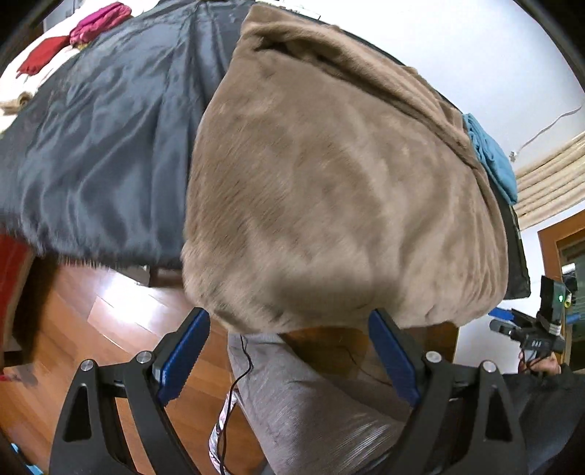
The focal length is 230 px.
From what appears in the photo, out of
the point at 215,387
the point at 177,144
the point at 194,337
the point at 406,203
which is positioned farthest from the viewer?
the point at 215,387

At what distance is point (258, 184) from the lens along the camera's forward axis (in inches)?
4.56

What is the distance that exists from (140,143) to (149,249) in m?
0.071

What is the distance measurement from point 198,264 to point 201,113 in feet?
0.336

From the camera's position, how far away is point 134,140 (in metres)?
0.105

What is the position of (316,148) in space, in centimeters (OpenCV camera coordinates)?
(1.9, -6.6, 13.6)

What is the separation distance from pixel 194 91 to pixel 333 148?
0.368ft

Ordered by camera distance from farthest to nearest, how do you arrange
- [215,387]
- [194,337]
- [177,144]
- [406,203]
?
[215,387] > [406,203] > [177,144] > [194,337]

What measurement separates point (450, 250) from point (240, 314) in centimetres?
19.3

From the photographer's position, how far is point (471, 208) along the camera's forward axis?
0.208 m

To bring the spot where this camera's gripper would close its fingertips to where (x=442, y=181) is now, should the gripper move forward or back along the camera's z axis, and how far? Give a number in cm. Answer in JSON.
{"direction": "forward", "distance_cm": 5.8}

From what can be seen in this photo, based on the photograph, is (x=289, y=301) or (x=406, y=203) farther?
(x=406, y=203)

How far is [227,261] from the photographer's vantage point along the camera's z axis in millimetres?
107

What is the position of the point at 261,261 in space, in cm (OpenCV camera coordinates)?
(-1.3, 0.6, 11.2)

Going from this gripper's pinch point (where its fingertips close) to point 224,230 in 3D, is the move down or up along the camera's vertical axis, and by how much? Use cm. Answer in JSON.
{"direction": "up", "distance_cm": 4.4}

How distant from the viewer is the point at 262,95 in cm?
13.4

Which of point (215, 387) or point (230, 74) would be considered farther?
point (215, 387)

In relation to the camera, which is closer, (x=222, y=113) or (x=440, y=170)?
(x=222, y=113)

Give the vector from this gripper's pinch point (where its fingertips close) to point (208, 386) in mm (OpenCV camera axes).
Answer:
(-307, 503, 581)

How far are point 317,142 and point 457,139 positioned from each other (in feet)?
0.877

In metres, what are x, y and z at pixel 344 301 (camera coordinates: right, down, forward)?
(0.035, 0.032, 0.131)

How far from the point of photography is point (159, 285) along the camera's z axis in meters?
0.750

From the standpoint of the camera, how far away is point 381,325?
0.092 metres

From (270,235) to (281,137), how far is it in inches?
2.57

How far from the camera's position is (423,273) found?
6.10 inches

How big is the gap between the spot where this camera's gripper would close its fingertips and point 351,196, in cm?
8.0

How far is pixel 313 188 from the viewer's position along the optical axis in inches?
5.03
